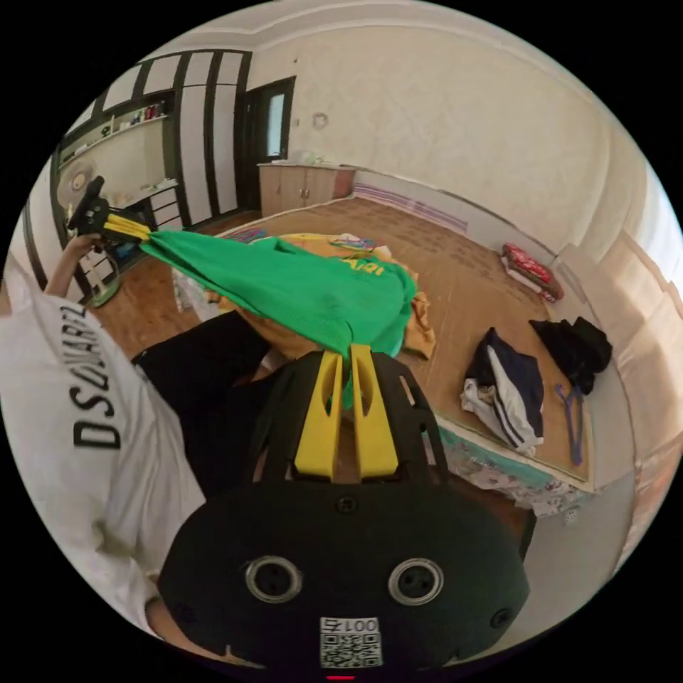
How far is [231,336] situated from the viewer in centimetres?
47.2

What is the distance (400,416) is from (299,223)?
4.848 feet

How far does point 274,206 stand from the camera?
2.245 metres

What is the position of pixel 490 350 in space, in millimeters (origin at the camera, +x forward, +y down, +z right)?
(592, 17, 515)

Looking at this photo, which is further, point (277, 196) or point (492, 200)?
point (277, 196)

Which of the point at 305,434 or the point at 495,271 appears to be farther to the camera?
the point at 495,271

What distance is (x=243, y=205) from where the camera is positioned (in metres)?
2.850

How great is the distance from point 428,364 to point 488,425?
0.270 metres

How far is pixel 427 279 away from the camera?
956mm

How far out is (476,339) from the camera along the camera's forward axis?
0.725 meters

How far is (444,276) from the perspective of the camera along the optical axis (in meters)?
1.019

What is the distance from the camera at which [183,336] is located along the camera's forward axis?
1.367 feet

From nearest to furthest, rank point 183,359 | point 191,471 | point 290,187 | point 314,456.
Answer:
point 314,456 < point 191,471 < point 183,359 < point 290,187

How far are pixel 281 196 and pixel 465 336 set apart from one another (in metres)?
2.690

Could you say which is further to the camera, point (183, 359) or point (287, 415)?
point (183, 359)

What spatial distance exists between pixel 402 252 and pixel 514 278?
1.167m

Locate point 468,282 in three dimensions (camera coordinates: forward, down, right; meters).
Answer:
(1.047, -0.389, 0.759)

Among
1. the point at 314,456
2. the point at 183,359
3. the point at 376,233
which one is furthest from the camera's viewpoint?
the point at 376,233

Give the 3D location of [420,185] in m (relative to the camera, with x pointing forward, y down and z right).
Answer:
(1.676, -1.759, 0.840)

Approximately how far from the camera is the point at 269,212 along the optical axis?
2345mm

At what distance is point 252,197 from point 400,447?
13.353ft

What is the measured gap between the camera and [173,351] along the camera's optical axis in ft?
1.235

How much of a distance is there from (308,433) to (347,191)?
8.833 ft
